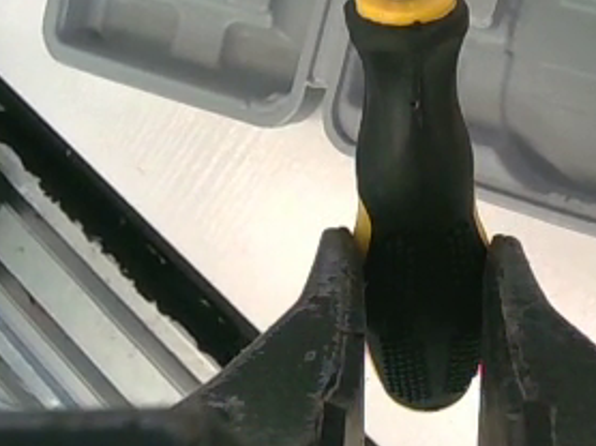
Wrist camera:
Of the spot at (140, 378) and the spot at (305, 76), which is a longer way from the camera? Reply in plain English.
Answer:
It would be the spot at (140, 378).
Any idea how far the spot at (140, 378) is from the spot at (470, 412)? Reply in plain English.
Answer:
Best guess: 0.137m.
The spot at (386, 146) further away than the spot at (131, 380)? Yes or no?
Answer:
No.
Find the depth of the spot at (251, 239). Reply in plain English.
Answer:
Looks like 0.317m.
Given the spot at (391, 206) and the spot at (470, 412), return the one farther from the camera. Reply in plain English.
Answer:
The spot at (470, 412) is farther.
how far away is the spot at (386, 146) from the spot at (251, 239)
Reply in plain English.
Answer:
The distance is about 0.195m.
